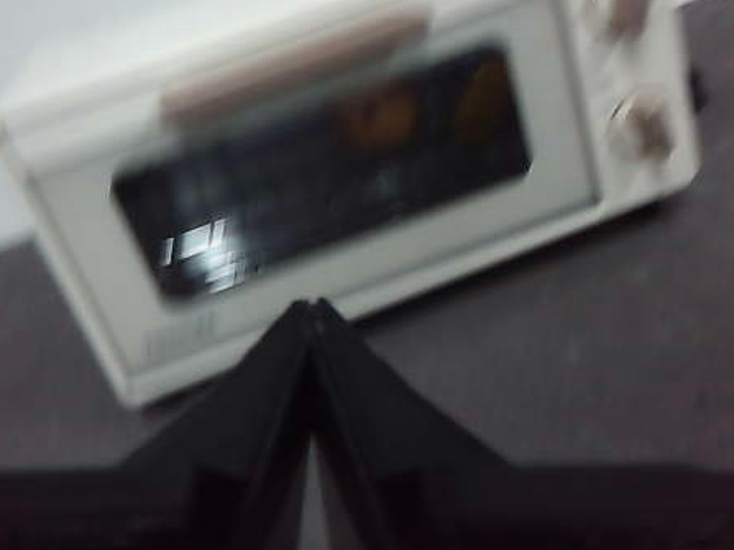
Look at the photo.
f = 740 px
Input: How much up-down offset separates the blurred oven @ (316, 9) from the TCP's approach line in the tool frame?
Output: I'd say 19 millimetres up.
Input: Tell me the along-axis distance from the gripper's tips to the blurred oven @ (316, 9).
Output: Something like 261 millimetres.
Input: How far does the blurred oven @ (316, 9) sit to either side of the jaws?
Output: It's 2 millimetres right.
